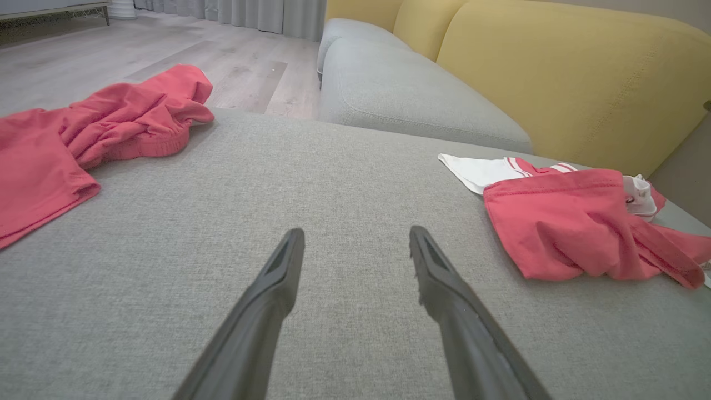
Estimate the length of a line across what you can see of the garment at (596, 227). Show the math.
True span ≈ 9.3 cm
Endpoints: (591, 275), (604, 169)
Span in pixels = sqrt((604 - 591)^2 + (275 - 169)^2) = 107 px
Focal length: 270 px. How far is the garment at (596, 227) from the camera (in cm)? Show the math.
Distance = focal length * true span / span in pixels = 270 * 9.3 / 107 = 23.5 cm
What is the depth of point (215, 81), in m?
1.539
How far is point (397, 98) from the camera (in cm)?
68.7
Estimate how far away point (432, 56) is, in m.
1.588
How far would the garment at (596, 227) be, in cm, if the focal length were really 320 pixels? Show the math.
Distance = focal length * true span / span in pixels = 320 * 9.3 / 107 = 27.8 cm
